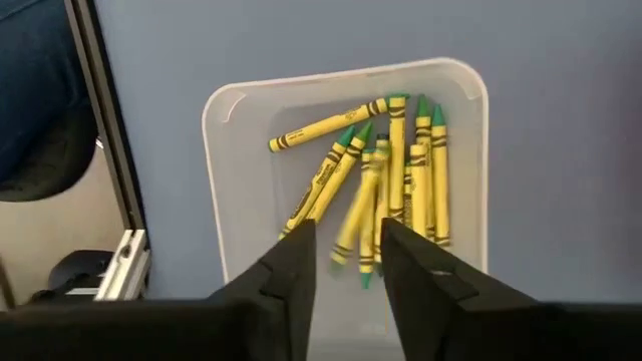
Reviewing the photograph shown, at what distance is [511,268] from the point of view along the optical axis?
19.5 cm

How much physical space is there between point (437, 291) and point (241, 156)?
7.10 inches

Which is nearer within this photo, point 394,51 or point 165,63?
point 394,51

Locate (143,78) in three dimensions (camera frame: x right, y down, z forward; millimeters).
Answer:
(-126, -74, 233)

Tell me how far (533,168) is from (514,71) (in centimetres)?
5.5

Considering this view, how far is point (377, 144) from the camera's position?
195mm

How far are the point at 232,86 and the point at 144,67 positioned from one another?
70mm

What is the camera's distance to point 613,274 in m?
0.18

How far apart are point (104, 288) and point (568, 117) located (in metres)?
0.31

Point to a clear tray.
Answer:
[226, 110]

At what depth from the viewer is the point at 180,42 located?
0.22 metres

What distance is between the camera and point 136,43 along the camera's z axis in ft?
0.75

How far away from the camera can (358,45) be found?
193 millimetres

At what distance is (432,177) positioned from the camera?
0.632 ft

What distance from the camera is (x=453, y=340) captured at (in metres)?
0.06

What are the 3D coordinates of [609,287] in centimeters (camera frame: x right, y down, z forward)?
(16.5, 6.0, 18.5)

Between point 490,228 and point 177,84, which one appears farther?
point 177,84

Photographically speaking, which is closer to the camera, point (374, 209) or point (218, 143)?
point (374, 209)
